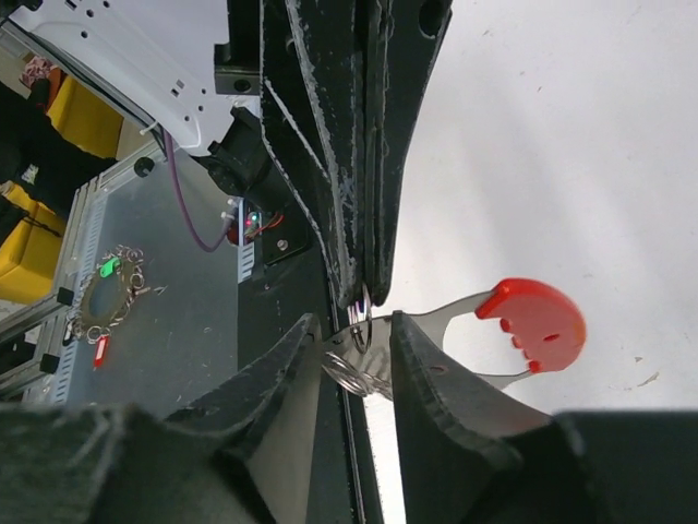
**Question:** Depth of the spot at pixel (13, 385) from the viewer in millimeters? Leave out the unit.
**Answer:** 772

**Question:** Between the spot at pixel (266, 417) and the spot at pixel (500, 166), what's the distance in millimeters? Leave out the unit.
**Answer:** 465

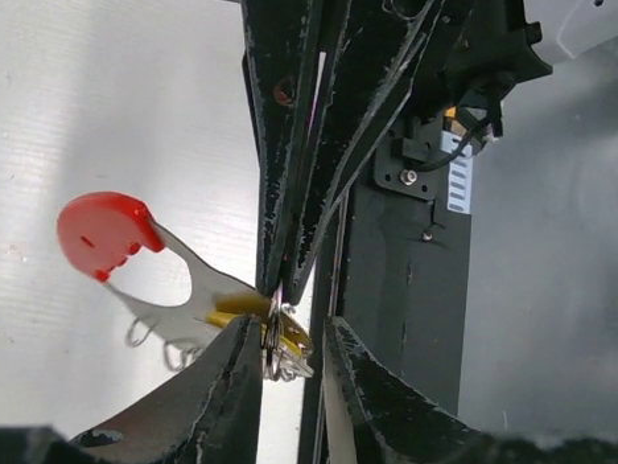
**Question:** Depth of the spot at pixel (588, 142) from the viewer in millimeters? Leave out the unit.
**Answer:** 645

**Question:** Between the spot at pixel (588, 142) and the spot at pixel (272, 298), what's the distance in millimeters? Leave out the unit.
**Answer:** 600

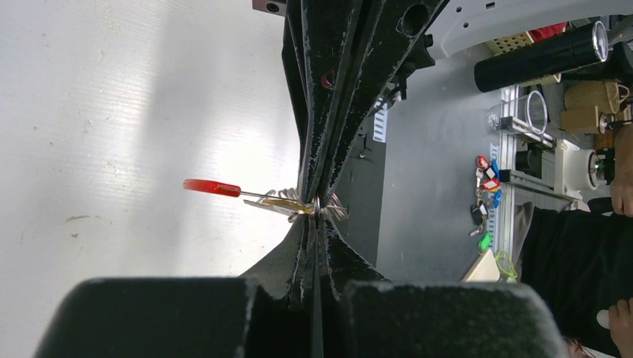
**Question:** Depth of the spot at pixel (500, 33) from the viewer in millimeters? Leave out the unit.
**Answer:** 336

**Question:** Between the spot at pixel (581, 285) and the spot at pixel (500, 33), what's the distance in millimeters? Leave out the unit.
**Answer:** 836

